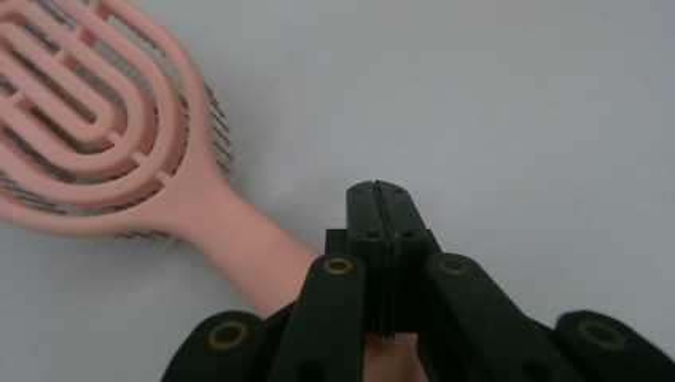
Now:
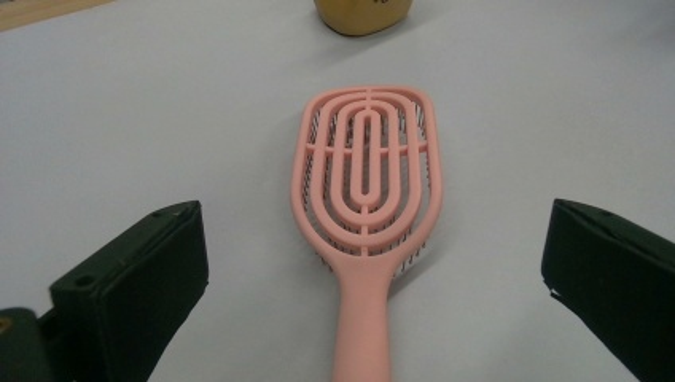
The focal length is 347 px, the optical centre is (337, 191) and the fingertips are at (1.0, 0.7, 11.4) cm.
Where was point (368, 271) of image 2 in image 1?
[192, 189]
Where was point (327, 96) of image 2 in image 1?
out of view
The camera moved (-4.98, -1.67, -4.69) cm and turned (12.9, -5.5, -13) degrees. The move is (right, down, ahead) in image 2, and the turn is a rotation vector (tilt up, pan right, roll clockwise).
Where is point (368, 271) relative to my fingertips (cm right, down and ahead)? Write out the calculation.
In image 1: (192, 189)
Lens distortion: small
With the camera's turn undone = (192, 189) rotated by (-12.9, 5.5, 13) degrees = (223, 238)
Parallax in x = 223 - 368 = -145 px
Pixels from centre = 223 - 337 = -114 px
Depth = (focal length · move right - pixels from centre · move ahead) / parallax = (347 · (-4.98) - (-114) · (-4.69)) / (-145) = (-1728.06 - 534.66) / (-145) = -2262.72 / (-145) = 15.6 cm
Right of the camera = (x - centre x) · depth / focal length = (368 - 337) · 15.6 / 347 = 1.4 cm
Down from the camera = (y - centre y) · depth / focal length = (271 - 191) · 15.6 / 347 = 3.6 cm
Offset = (right, down, depth) - fingertips = (1.4, 3.6, 15.6) - (1.0, 0.7, 11.4) = (0.4, 2.9, 4.2) cm
Between the fingers? no
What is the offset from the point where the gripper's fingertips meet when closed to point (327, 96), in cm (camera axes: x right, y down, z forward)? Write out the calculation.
In image 1: out of view, so can't triangulate
Depth by eye ≈ 20.4 cm
Right of the camera = (x - centre x) · depth / focal length = (327 - 337) · 20.4 / 347 = -0.6 cm
Down from the camera = (y - centre y) · depth / focal length = (96 - 191) · 20.4 / 347 = -5.6 cm
Offset = (right, down, depth) - fingertips = (-0.6, -5.6, 20.4) - (1.0, 0.7, 11.4) = (-1.6, -6.3, 9.0) cm
Between the fingers? no
